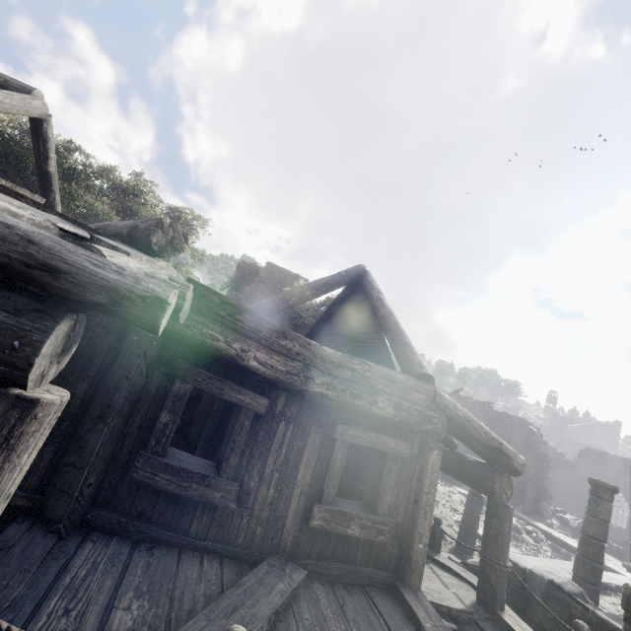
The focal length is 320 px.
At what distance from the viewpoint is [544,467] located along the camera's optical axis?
24.7 meters

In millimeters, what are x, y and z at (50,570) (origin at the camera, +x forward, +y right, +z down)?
(2865, -2404, 2315)

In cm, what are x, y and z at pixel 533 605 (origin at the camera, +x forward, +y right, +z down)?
(648, 449, 596)

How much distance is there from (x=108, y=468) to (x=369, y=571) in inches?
151

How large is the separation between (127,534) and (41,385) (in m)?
2.65

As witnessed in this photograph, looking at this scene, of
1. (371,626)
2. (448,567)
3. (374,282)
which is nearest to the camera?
(371,626)

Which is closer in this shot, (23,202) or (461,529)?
(23,202)

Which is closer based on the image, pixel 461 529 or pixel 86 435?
pixel 86 435

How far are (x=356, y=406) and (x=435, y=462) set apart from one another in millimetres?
1648

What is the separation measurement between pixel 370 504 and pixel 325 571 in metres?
1.07

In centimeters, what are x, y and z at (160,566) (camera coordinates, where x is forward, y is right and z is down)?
(342, -168, 272)

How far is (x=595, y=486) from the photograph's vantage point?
28.0ft

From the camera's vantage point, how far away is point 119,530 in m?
3.62

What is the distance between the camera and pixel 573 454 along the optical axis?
51.4 metres

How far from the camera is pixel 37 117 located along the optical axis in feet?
24.5

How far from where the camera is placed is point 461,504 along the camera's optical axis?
17.3 meters

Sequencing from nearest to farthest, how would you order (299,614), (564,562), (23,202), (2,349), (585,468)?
(2,349) → (23,202) → (299,614) → (564,562) → (585,468)

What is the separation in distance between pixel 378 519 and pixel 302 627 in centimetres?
173

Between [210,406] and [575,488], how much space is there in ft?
122

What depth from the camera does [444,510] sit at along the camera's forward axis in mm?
13555

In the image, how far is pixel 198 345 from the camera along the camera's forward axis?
13.7ft

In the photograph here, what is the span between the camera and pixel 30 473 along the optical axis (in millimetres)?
3412

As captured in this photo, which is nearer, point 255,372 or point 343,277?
point 255,372
